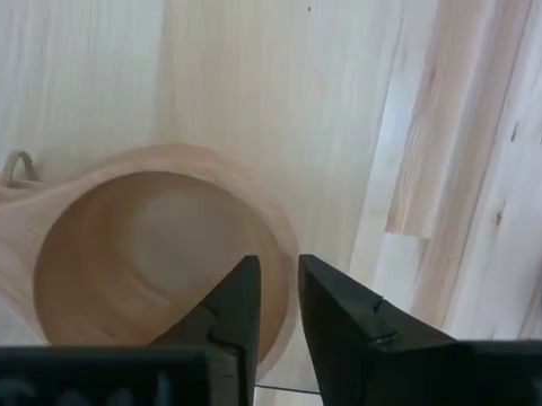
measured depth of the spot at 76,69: 15.8 cm
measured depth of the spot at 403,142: 33.1 cm
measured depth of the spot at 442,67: 32.2 cm
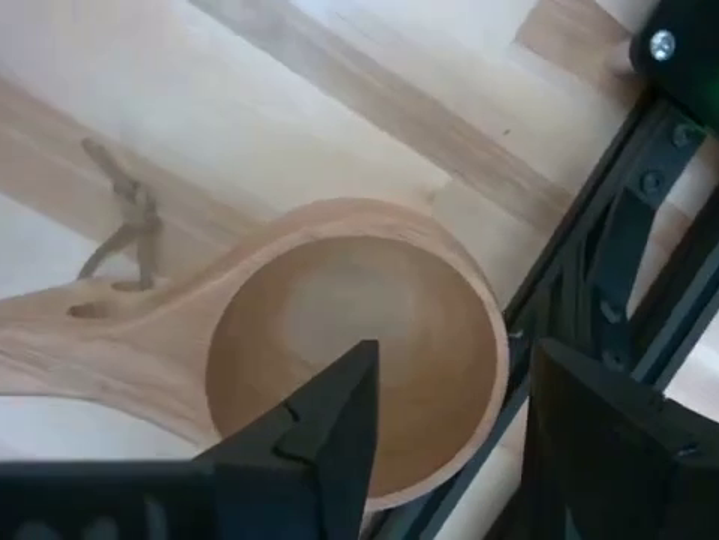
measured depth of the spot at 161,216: 18.7 cm
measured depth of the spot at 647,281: 20.5 cm
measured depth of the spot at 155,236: 18.8 cm
